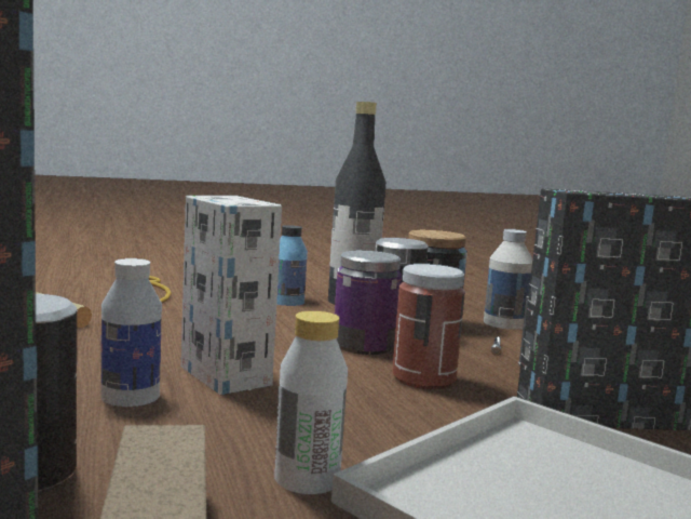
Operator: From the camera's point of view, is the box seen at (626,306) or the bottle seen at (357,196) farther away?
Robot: Farther: the bottle
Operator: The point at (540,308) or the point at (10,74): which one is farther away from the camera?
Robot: The point at (540,308) is more distant.
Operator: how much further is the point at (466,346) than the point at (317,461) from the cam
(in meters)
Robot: The point at (466,346) is 0.392 meters farther back.
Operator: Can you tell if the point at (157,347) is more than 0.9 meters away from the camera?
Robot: No.
